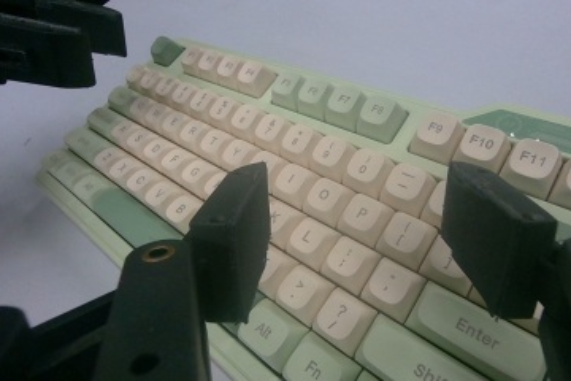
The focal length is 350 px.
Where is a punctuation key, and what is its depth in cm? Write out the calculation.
Pixel: (346, 262)
Edge pixels: (329, 251), (369, 276)
Apparent span = sqrt((369 - 329)^2 + (276 - 251)^2) = 47 px
Actual span ≈ 1.8 cm
Distance from the camera = focal length * actual span / apparent span = 350 * 1.8 / 47 = 13.4 cm
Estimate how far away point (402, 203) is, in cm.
13.5
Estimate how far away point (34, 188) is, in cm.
25.0
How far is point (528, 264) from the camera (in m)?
0.072
